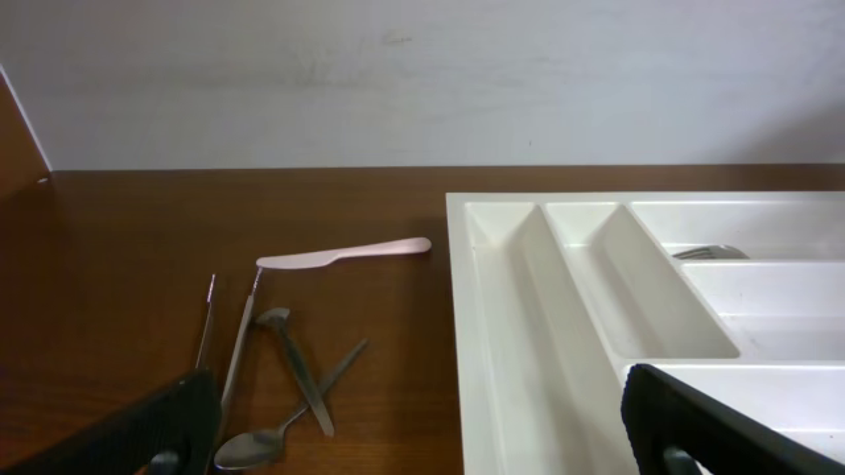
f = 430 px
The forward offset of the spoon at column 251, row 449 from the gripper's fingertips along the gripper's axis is 10.5 centimeters.
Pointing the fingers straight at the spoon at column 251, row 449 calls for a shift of 10.5 centimeters to the left and 15.7 centimeters down.
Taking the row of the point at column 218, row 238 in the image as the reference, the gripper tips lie below it.
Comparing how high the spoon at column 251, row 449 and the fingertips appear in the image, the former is lower.
